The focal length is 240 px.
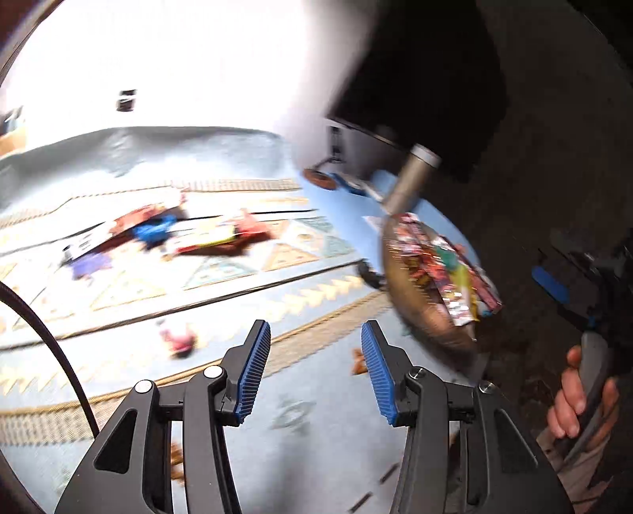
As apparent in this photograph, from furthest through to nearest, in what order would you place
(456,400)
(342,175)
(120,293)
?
(342,175) → (120,293) → (456,400)

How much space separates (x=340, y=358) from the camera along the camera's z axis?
22.7cm

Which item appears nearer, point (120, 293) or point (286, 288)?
point (120, 293)

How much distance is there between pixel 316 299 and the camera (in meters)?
0.272

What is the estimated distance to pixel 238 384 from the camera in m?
0.071

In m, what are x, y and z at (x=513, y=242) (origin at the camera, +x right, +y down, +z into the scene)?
(0.734, -0.079, 0.670)

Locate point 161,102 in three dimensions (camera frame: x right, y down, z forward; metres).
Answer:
(-0.243, -0.257, 0.267)

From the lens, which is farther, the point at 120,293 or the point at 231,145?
the point at 231,145

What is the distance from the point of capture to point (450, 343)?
237 mm

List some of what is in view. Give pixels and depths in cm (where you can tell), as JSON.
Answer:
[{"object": "round brown bowl", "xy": [419, 316], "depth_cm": 25.8}, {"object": "pale blue patterned rug", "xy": [222, 285], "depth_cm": 23.0}, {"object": "black cable", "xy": [52, 348]}, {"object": "grey metal leg", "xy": [411, 178], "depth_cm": 51.2}]

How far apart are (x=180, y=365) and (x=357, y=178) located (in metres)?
0.625

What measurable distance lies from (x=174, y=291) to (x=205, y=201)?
163mm

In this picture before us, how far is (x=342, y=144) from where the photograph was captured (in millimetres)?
523

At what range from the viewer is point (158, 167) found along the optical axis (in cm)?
28.1

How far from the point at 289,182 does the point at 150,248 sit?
0.947 ft

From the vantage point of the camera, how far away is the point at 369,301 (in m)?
0.307

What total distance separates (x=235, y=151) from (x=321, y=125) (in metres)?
0.227

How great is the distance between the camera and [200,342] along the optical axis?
0.179 meters
